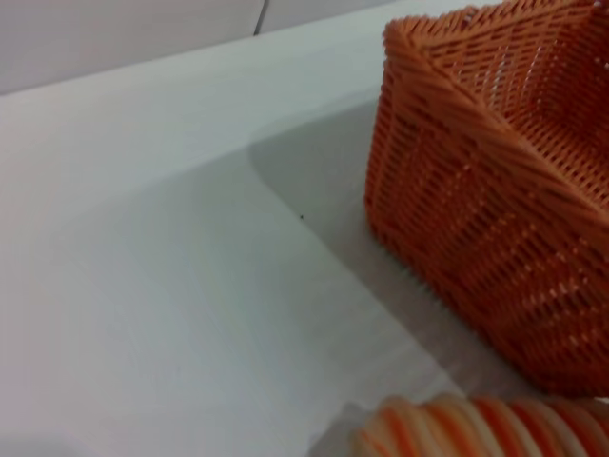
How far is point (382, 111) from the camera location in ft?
0.830

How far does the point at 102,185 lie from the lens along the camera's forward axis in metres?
0.254

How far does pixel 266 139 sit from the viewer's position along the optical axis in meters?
0.314

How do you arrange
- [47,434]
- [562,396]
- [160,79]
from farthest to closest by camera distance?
[160,79], [562,396], [47,434]

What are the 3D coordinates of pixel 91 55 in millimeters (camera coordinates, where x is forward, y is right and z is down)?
(290, -102, -87)

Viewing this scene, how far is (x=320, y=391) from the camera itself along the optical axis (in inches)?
8.85

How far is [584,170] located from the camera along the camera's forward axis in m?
0.384

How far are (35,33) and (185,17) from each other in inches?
3.35

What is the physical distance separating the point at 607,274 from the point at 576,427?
53 mm

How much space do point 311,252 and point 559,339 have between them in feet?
0.360

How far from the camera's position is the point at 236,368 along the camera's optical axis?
0.219 metres

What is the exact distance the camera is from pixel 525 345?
0.245m

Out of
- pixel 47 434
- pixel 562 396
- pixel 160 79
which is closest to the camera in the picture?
pixel 47 434

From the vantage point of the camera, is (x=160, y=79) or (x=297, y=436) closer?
(x=297, y=436)

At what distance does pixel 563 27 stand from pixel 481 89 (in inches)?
3.10

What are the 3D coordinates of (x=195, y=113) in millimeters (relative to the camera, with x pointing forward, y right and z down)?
(307, -54, -62)

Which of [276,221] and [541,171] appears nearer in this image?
[541,171]

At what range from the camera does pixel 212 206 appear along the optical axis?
268 mm

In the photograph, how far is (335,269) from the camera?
0.269 meters

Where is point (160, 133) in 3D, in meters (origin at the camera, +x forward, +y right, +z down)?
(0.288, -0.068, -0.048)

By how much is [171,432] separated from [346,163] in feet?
0.594

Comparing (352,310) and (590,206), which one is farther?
(352,310)

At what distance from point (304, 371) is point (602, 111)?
0.293m
